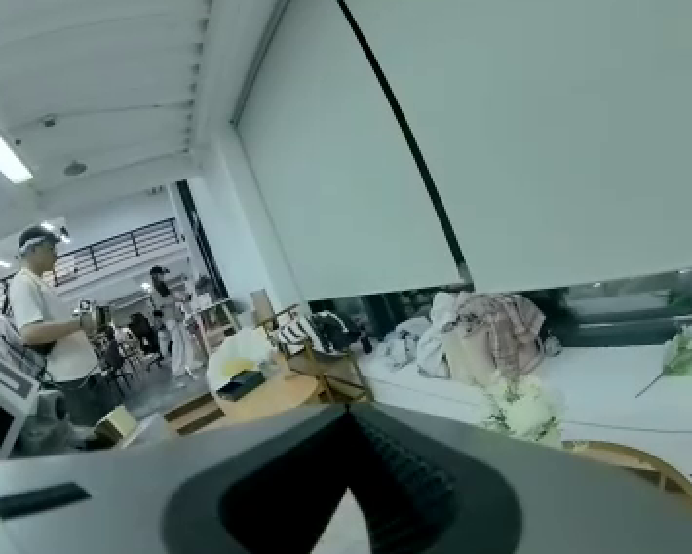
Give me the depth of the spot at pixel (605,432). [metres]

0.6 m

How much distance separates the camera from the spot at pixel (351,365)? [metres]

1.9 m

Can you tell how far the spot at pixel (279,361) is from the camera? [metres]

1.9 m

For the log: distance between the spot at pixel (260,219) and the spot at pixel (484,332)? [metres]

2.2 m

What distance is the spot at pixel (369,237) from the camera at? [metres]

1.6 m

How far from the camera would you say the spot at pixel (484,332) is? [metres]

1.0 m

